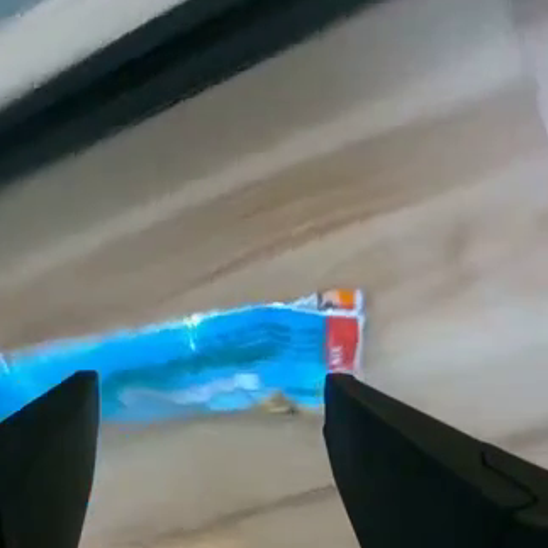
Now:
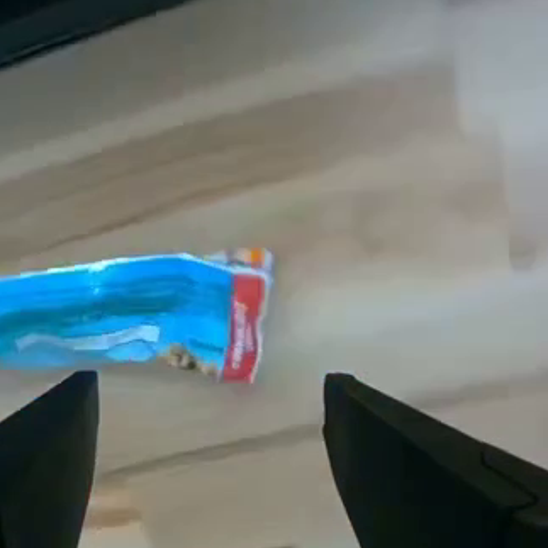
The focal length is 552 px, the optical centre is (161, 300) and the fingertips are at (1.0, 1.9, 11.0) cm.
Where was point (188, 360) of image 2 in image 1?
[286, 405]
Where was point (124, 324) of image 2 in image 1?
[223, 375]
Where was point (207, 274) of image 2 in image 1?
[300, 319]
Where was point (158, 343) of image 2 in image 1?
[257, 391]
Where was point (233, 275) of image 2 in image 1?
[325, 318]
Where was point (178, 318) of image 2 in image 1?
[275, 364]
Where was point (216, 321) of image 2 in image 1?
[312, 365]
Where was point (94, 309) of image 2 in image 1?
[192, 362]
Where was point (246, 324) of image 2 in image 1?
[343, 365]
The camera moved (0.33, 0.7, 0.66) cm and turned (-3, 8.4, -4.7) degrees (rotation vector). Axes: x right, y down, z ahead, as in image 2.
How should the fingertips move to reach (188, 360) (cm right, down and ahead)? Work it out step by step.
Same point in image 1: (286, 405)
Lens distortion: small
With the camera's turn undone = (286, 405) rotated by (3, -8.4, 4.7) degrees = (195, 380)
Disparity in y = 380 − 360 = 20 px
Pixels from centre = 380 − 300 = 80 px
Depth = (focal length × move down − pixels from centre × move ahead) ÷ disparity = (552 × 0.7 − 80 × 0.66) ÷ 20 = (386.4 − 52.8) ÷ 20 = 333.6 ÷ 20 = 16.7 cm
Right of the camera = (x − centre x) × depth ÷ focal length = (188 − 161) × 16.7 ÷ 552 = 0.8 cm
Down from the camera = (y − centre y) × depth ÷ focal length = (360 − 300) × 16.7 ÷ 552 = 1.8 cm
From the fingertips = (right, down, depth) − fingertips = (0.8, 1.8, 16.7) − (1.0, 1.9, 11.0) = (-0.2, -0.1, 5.7) cm
Between the fingers? no
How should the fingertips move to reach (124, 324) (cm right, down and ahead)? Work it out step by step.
Same point in image 1: (223, 375)
Lens distortion: small
With the camera's turn undone = (223, 375) rotated by (3, -8.4, 4.7) degrees = (137, 347)
Disparity in y = 347 − 324 = 23 px
Pixels from centre = 347 − 300 = 47 px
Depth = (focal length × move down − pixels from centre × move ahead) ÷ disparity = (552 × 0.7 − 47 × 0.66) ÷ 23 = (386.4 − 31.02) ÷ 23 = 355.38 ÷ 23 = 15.5 cm
Right of the camera = (x − centre x) × depth ÷ focal length = (124 − 161) × 15.5 ÷ 552 = -1.0 cm
Down from the camera = (y − centre y) × depth ÷ focal length = (324 − 300) × 15.5 ÷ 552 = 0.7 cm
From the fingertips = (right, down, depth) − fingertips = (-1.0, 0.7, 15.5) − (1.0, 1.9, 11.0) = (-2.0, -1.2, 4.5) cm
Between the fingers? no
